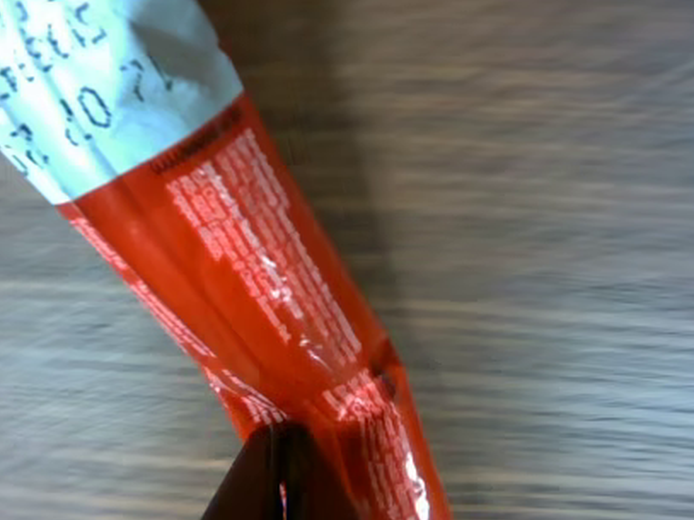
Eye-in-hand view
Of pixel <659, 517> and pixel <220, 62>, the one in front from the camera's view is pixel <220, 62>.
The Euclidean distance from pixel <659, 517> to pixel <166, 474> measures 8.6 centimetres.
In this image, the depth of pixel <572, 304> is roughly 8.5 centimetres.
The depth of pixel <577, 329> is 8.7 centimetres.
